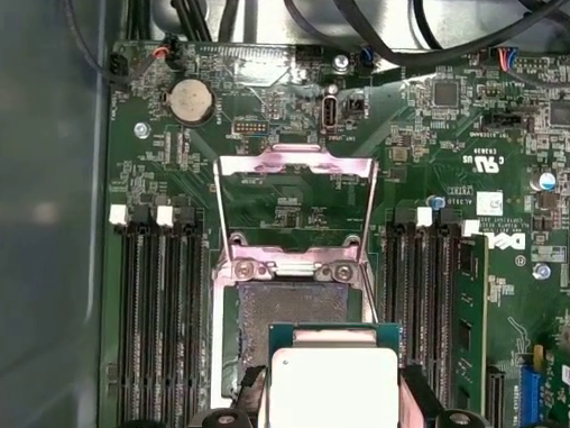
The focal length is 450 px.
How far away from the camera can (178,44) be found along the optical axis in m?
0.204

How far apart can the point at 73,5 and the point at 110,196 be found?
0.084 metres

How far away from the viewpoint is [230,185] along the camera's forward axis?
215 millimetres

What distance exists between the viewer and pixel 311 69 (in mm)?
214

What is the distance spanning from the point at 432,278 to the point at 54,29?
190mm

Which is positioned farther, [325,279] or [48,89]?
[325,279]

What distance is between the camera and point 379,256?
21.2cm

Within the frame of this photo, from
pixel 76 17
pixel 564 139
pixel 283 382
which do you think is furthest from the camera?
pixel 564 139

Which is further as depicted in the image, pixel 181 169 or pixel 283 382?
pixel 181 169

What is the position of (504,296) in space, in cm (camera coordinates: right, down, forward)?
(10.7, 4.0, 21.3)

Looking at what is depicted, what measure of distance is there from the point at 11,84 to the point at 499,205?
207 millimetres

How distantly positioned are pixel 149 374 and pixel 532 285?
0.620 ft

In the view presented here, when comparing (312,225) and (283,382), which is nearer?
(283,382)

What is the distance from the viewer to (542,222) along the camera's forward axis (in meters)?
0.211

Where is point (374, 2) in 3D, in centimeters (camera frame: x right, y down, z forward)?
(4.7, -11.0, 22.6)

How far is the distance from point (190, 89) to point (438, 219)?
0.130m

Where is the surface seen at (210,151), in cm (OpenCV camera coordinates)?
(-3.6, -3.0, 21.5)

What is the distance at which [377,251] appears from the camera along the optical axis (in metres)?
0.213

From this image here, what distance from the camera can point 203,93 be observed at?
209 millimetres

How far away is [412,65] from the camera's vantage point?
203 mm

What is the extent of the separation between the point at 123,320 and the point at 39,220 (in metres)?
0.069

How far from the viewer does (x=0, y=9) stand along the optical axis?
5.28 inches

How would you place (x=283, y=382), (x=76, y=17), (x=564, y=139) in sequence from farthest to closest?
(x=564, y=139) → (x=76, y=17) → (x=283, y=382)
